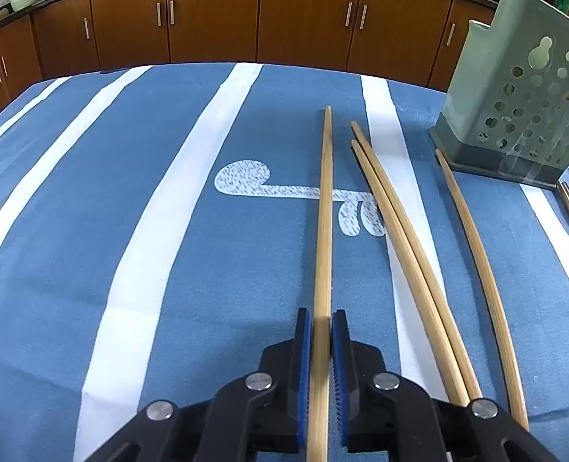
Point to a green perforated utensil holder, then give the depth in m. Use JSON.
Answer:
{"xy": [536, 96], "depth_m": 0.153}

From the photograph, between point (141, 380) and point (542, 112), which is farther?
point (542, 112)

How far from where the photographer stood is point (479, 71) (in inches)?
6.42

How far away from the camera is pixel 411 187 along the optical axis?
194 millimetres

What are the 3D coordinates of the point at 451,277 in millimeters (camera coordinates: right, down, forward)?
(86, 24, 148)

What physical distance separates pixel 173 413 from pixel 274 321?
0.073 meters

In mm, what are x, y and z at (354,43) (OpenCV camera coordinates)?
(266, -776, 1128)

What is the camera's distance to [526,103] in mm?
160

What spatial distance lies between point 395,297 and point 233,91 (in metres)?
0.224

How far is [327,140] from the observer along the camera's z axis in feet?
0.713

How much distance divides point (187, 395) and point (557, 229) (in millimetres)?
265

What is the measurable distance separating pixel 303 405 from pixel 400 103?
28.7 cm

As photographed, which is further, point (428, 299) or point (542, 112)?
point (542, 112)

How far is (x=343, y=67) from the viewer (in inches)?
48.13

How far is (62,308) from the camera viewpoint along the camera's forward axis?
0.416 feet

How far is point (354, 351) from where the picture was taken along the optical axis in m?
0.090

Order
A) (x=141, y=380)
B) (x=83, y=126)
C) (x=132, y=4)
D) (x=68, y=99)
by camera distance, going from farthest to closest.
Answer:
(x=132, y=4), (x=68, y=99), (x=83, y=126), (x=141, y=380)

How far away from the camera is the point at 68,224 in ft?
0.528
